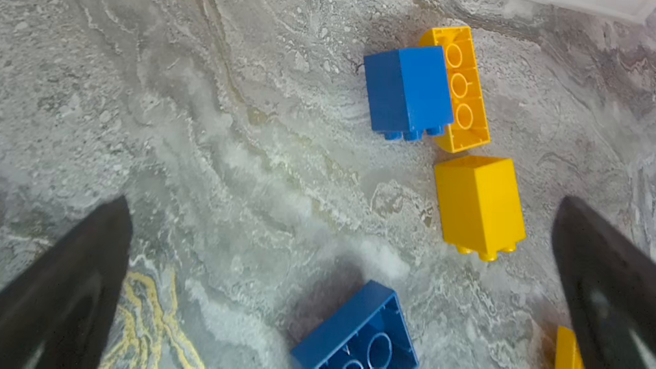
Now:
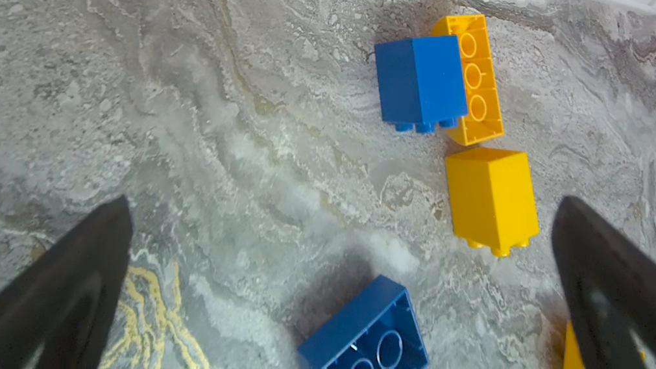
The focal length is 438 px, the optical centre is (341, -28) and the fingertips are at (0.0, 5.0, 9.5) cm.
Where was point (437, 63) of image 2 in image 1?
[424, 73]
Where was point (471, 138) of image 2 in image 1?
[458, 145]
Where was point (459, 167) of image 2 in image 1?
[446, 174]
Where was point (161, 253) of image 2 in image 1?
[158, 259]
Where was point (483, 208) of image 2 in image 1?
[471, 215]
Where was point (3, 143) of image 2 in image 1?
[8, 153]
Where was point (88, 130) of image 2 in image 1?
[89, 141]
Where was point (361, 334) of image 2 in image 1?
[351, 336]
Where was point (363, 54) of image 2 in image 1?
[352, 65]
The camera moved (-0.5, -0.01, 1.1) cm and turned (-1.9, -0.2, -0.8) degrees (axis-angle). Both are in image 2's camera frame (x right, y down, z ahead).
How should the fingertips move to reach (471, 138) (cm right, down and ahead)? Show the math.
In image 1: (458, 145)
Lens distortion: small
Corrected for the turn = (458, 145) rotated by (1.9, 0.2, 0.8) degrees = (456, 130)
Parallax in x = 456 - 471 = -15 px
Pixels from centre = 456 - 341 = 115 px
Depth = (focal length * move right - pixels from centre * move ahead) / parallax = (438 * (-0.5) - 115 * 1.1) / (-15) = (-219 - 126.5) / (-15) = -345.5 / (-15) = 23.0 cm
Right of the camera: about 6.9 cm
Down from the camera: about 8.2 cm
From the fingertips = (right, down, depth) - fingertips = (6.9, 8.2, 23.0) - (0.0, 5.0, 9.5) = (6.9, 3.2, 13.5) cm
Would the fingertips close on that exact spot? no
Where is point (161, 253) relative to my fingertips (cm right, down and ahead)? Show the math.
In image 1: (158, 259)
Lens distortion: small
Corrected for the turn = (158, 259) rotated by (1.9, 0.2, 0.8) degrees = (160, 236)
Parallax in y = 236 - 253 = -17 px
Pixels from centre = 236 - (-28) = 264 px
Depth = (focal length * move down - pixels from centre * move ahead) / parallax = (438 * (-0.01) - 264 * 1.1) / (-17) = (-4.38 - 290.4) / (-17) = -294.78 / (-17) = 17.3 cm
Right of the camera: about -7.1 cm
Down from the camera: about 10.4 cm
From the fingertips = (right, down, depth) - fingertips = (-7.1, 10.4, 17.3) - (0.0, 5.0, 9.5) = (-7.1, 5.4, 7.8) cm
Would the fingertips close on that exact spot? no
